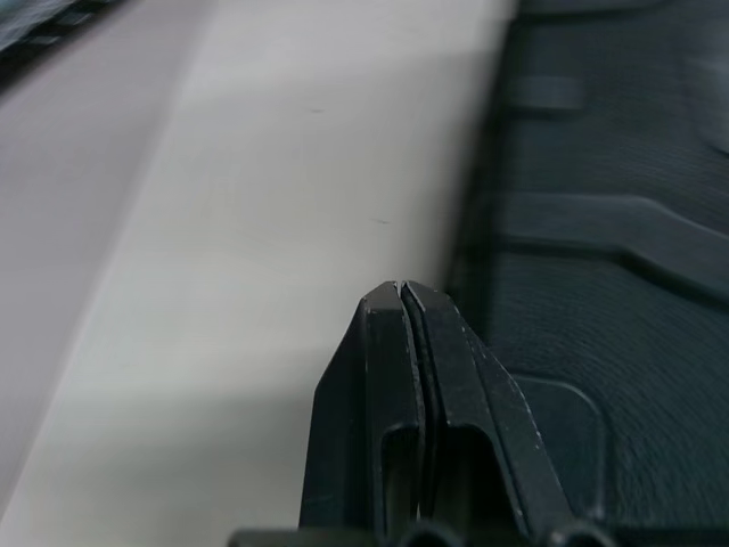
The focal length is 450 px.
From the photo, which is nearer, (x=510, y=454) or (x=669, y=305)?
(x=510, y=454)

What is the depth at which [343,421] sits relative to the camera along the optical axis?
0.063 meters

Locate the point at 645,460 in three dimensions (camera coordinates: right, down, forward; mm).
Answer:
(49, 32, 78)

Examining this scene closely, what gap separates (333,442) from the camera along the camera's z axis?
6.1 cm

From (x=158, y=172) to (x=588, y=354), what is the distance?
0.221 metres

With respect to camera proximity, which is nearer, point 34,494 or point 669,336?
point 669,336

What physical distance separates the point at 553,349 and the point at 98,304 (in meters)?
0.177

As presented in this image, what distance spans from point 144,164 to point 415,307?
0.217m

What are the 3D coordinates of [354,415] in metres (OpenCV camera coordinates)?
(-0.001, 0.019, 0.063)

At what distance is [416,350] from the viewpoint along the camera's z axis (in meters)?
0.071

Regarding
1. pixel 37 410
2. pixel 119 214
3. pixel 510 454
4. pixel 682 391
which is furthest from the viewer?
pixel 119 214

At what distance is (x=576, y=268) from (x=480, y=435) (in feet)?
0.195

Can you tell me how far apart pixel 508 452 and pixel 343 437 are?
0.022m

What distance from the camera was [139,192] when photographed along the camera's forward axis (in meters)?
0.228

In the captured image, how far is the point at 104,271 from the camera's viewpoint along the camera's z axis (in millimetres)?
199

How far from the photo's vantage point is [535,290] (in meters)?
0.100

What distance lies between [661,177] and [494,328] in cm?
6.4

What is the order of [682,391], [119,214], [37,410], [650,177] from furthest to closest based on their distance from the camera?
[119,214] > [37,410] > [650,177] > [682,391]

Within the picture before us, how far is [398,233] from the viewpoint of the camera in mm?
164

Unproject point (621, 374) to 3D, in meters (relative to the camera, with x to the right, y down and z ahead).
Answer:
(0.050, 0.019, 0.087)

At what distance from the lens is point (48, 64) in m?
0.330

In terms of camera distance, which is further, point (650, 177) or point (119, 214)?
point (119, 214)

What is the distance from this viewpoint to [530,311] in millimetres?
98
